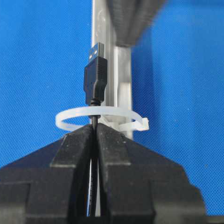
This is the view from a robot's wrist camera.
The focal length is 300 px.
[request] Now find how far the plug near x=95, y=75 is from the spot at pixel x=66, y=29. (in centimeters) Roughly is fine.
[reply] 13 cm
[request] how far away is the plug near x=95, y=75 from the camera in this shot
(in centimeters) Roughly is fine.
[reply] 15 cm
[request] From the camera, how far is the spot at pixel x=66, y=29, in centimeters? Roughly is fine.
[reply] 27 cm
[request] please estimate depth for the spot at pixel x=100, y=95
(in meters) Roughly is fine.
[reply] 0.15 m
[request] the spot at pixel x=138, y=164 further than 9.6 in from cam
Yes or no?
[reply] no
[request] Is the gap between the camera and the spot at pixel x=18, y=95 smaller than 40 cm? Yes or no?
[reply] yes
